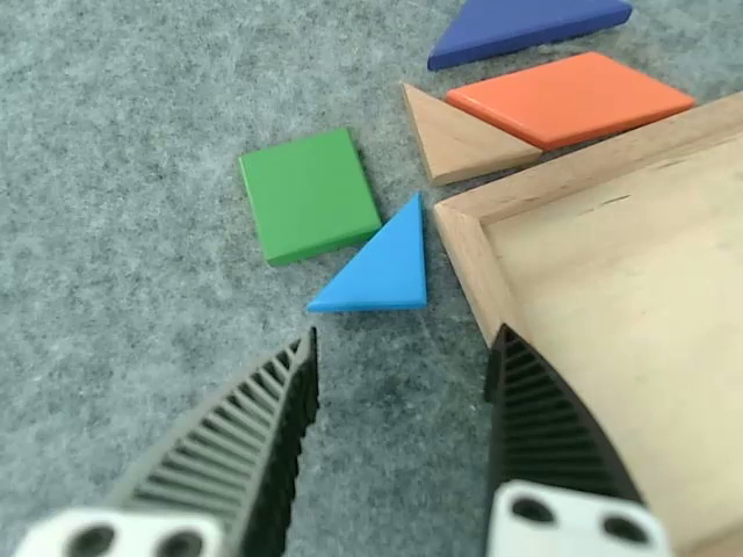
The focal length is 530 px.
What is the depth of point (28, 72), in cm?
15.7
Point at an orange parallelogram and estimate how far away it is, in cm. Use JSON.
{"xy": [569, 99], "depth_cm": 15.3}
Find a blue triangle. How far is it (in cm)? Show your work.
Location: (381, 273)
Edges: (361, 249), (420, 306)
Apparent size = sqrt((420 - 361)**2 + (306 - 249)**2) = 82 px
Actual size ~ 2.1 cm
Depth = focal length * actual size / apparent size = 530 * 2.1 / 82 = 13.6 cm
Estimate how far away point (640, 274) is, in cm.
14.6
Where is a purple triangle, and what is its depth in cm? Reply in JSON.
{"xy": [528, 22], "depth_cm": 16.1}
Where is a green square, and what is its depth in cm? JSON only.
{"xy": [309, 194], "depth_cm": 14.1}
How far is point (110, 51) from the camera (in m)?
0.159
